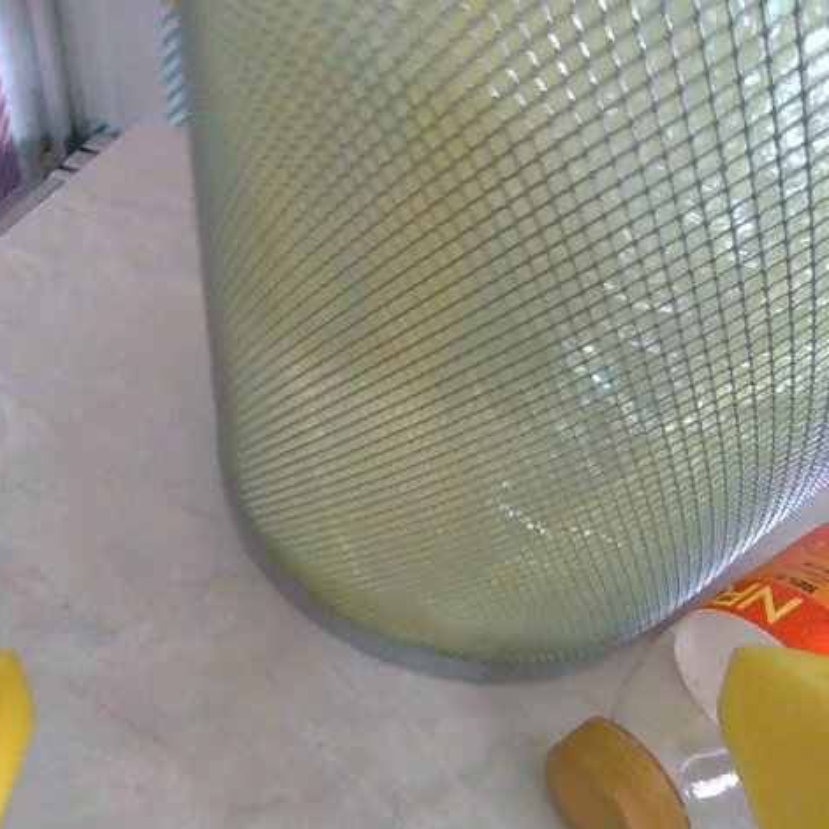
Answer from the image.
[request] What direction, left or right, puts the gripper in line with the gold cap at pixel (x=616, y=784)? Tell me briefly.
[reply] Right.
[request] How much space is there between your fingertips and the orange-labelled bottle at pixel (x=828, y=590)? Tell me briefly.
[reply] My estimate: 19.9 centimetres.
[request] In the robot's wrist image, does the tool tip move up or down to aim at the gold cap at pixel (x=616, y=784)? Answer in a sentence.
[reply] The answer is down.
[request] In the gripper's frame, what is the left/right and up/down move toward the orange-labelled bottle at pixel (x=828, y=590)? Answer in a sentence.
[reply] Move 15.0 centimetres to the right and 7.4 centimetres down.
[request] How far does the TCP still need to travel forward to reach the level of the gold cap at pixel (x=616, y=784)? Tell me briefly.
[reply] Approx. 5.8 centimetres.
